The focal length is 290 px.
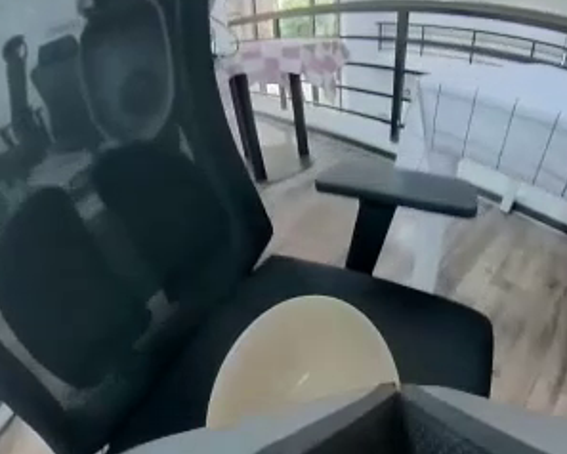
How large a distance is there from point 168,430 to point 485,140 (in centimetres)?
65.4

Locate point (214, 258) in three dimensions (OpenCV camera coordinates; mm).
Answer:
(-109, 49, 478)

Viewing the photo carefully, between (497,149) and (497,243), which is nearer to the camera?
(497,149)

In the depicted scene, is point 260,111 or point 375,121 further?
point 260,111

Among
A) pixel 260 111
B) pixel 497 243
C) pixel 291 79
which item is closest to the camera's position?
pixel 497 243

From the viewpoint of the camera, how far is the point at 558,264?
0.83m

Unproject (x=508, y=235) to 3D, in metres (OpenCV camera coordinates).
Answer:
(1.006, 0.029, 1.037)

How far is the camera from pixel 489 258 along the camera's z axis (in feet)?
3.17

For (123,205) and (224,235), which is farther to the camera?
(224,235)

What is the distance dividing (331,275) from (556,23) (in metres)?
1.41

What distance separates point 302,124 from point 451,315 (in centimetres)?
166.7

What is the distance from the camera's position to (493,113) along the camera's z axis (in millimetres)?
346

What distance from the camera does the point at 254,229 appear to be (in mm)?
524

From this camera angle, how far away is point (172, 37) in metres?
0.36

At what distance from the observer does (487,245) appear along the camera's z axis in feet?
3.35

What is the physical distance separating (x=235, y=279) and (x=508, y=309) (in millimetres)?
906

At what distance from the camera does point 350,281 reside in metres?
0.48

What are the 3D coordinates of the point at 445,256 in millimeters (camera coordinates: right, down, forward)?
(648, 120, 1037)

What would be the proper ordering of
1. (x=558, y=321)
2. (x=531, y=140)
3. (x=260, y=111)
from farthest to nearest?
(x=260, y=111)
(x=558, y=321)
(x=531, y=140)

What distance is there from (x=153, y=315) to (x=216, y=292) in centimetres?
11.9

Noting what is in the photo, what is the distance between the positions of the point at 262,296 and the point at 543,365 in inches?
34.22

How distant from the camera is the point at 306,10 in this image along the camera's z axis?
1.93 m

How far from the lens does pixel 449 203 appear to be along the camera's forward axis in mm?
330
